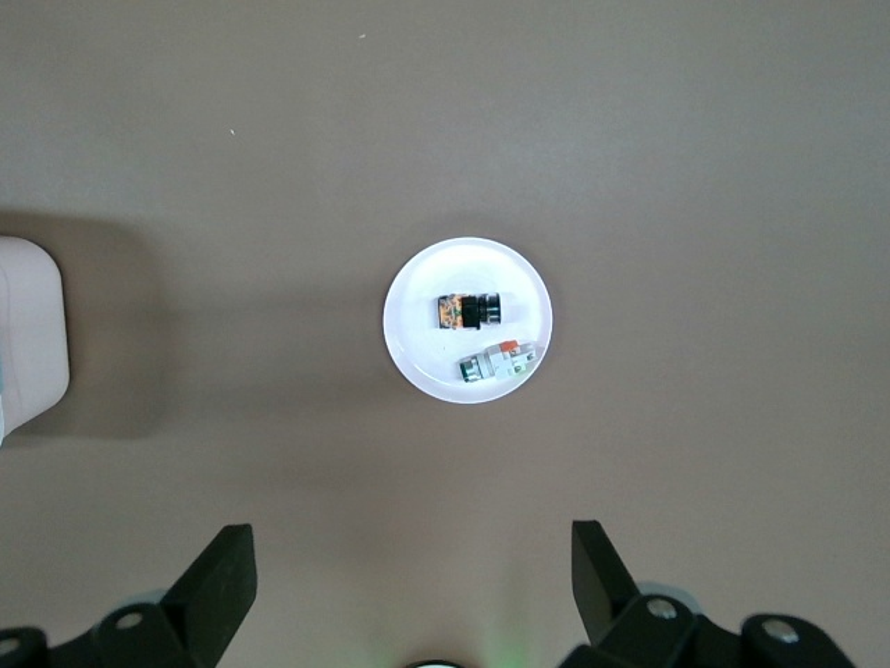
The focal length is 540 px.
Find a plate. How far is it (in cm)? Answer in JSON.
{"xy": [467, 265], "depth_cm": 58.7}
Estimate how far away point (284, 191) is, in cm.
57.8
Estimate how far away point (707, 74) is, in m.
0.553
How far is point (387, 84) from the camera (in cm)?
55.5
